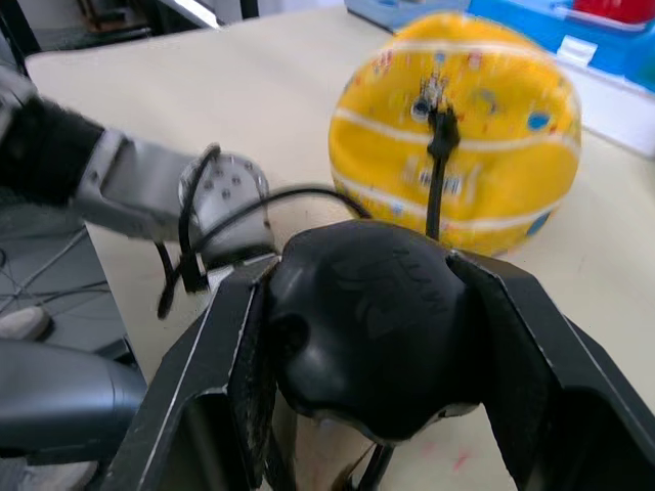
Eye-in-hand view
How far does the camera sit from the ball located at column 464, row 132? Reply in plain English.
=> The ball located at column 464, row 132 has a depth from the camera of 10.4 in.
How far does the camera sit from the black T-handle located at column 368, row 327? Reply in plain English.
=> The black T-handle located at column 368, row 327 has a depth from the camera of 2.7 in.
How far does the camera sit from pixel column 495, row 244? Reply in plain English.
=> Pixel column 495, row 244 has a depth from the camera of 9.9 in.
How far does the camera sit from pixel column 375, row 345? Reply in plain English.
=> Pixel column 375, row 345 has a depth from the camera of 2.7 in.
